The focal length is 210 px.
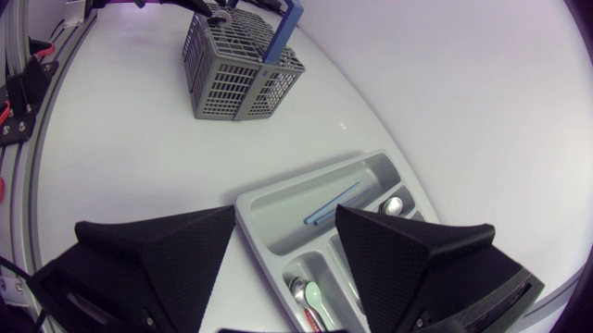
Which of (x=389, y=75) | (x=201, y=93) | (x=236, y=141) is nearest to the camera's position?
(x=201, y=93)

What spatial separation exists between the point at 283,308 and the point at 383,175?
349 millimetres

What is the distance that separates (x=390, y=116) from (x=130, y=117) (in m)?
0.746

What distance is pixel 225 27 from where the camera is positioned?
26.0 centimetres

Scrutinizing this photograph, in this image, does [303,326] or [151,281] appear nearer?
[151,281]

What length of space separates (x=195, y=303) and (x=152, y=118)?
0.898ft

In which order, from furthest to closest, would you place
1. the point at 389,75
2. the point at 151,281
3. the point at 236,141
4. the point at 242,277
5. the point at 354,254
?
1. the point at 389,75
2. the point at 236,141
3. the point at 242,277
4. the point at 354,254
5. the point at 151,281

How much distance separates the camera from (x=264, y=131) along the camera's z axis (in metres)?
0.360

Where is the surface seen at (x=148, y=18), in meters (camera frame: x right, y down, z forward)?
(-0.380, -0.377, 0.387)

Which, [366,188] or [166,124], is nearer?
[166,124]

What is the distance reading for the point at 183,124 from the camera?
0.920 feet

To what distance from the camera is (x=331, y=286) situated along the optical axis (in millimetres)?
219

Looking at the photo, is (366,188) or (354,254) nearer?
(354,254)

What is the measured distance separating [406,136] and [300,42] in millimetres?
556

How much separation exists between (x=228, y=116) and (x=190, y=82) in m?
0.092

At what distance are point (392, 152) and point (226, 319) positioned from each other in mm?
617

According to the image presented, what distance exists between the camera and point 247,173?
0.293 m

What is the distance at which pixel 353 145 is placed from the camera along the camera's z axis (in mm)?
491

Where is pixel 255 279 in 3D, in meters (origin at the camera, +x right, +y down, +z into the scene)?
(-0.037, 0.142, 0.209)

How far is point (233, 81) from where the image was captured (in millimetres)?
262

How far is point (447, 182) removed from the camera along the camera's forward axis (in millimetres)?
541

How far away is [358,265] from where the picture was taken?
0.082m

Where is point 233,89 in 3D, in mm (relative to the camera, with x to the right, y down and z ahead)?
(-74, -92, 273)
